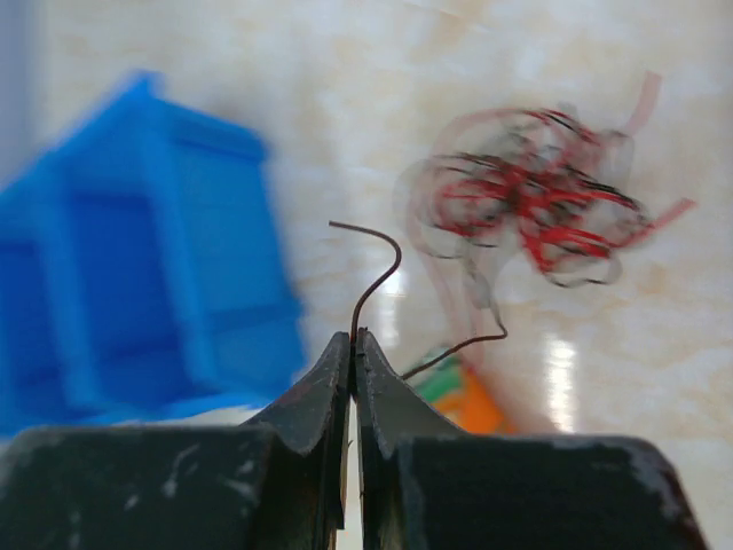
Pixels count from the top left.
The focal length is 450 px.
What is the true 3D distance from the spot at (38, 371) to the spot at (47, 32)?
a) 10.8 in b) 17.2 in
b
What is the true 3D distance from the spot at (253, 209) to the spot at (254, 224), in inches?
0.5 in
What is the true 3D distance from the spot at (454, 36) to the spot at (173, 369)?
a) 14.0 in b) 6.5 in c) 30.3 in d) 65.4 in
a
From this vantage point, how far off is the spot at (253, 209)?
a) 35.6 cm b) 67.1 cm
a
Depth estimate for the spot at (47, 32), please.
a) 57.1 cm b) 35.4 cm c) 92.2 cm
a
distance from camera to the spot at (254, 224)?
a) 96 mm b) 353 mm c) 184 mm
b
